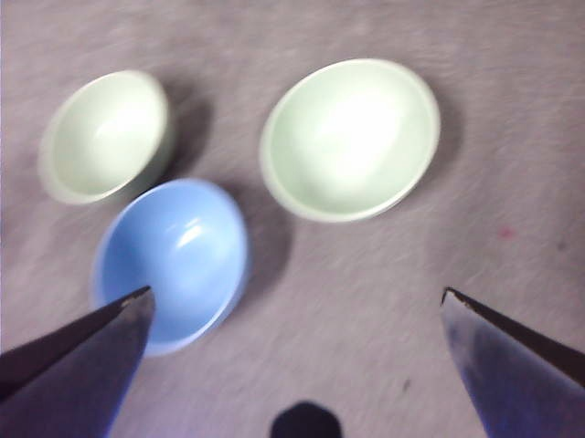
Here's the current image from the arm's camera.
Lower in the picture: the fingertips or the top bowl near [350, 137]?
the fingertips

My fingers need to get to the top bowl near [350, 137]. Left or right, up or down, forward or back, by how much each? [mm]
right 47; up 6; forward 258

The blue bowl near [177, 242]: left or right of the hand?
left

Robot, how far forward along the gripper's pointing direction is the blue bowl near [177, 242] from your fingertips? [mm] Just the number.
245

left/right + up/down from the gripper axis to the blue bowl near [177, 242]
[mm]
left 116; down 93

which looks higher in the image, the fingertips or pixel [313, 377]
the fingertips

